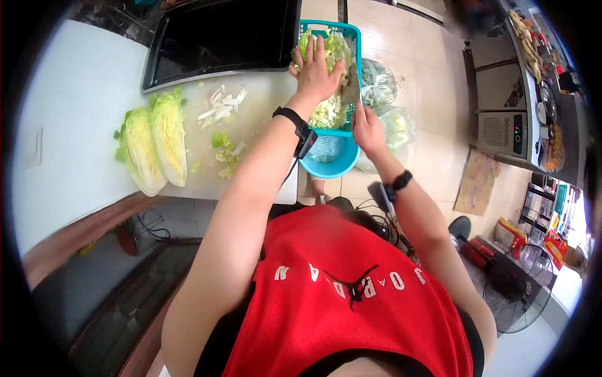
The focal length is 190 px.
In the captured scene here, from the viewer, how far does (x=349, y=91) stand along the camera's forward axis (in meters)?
0.446

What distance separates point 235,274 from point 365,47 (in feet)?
5.535

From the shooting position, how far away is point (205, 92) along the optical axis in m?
0.495

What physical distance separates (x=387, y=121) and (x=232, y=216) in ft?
3.614

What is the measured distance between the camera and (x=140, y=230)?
1.606 m

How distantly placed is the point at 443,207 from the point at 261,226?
1898 mm

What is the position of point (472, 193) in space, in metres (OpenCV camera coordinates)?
(1.674, 0.041, 1.374)

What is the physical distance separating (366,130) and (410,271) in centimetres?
29.7

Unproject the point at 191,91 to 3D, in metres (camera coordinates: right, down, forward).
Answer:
(-0.373, -0.322, 0.489)

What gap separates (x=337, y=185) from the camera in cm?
145.2

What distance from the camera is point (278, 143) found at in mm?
327

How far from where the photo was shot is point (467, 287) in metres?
0.205

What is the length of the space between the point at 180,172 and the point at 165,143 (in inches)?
4.15

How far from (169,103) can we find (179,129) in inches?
3.78

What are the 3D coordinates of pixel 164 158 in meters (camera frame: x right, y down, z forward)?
(-0.431, -0.095, 0.470)

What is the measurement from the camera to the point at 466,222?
58.74 inches

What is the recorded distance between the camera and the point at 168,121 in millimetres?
447

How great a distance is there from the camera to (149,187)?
0.497 m
